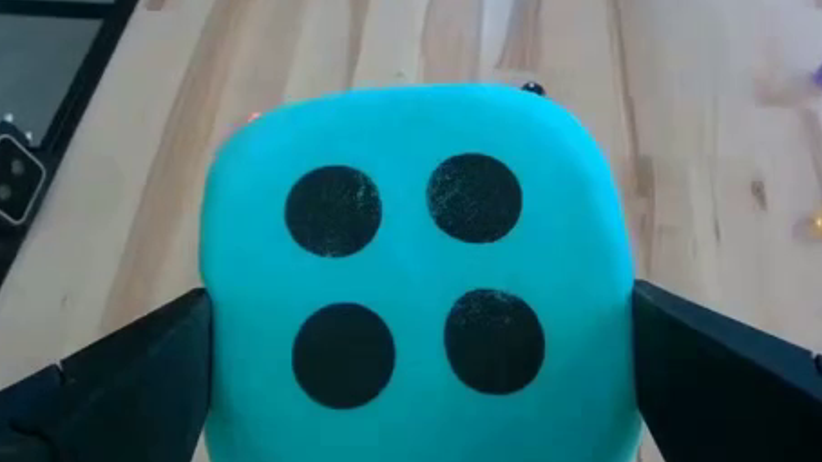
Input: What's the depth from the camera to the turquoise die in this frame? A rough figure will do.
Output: 10 cm
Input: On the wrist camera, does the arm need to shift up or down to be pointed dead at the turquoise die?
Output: up
